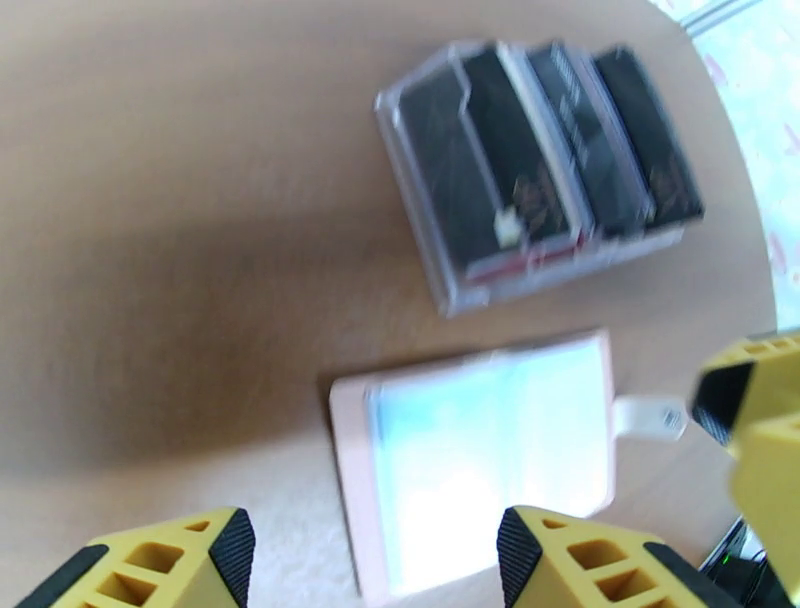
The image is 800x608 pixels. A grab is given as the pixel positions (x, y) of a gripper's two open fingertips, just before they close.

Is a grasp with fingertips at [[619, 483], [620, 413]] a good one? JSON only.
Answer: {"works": false, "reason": "misses"}

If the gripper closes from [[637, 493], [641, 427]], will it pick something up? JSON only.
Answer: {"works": false, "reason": "finger_hits_object"}

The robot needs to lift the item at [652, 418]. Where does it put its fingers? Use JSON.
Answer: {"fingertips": [[644, 451], [645, 382]]}

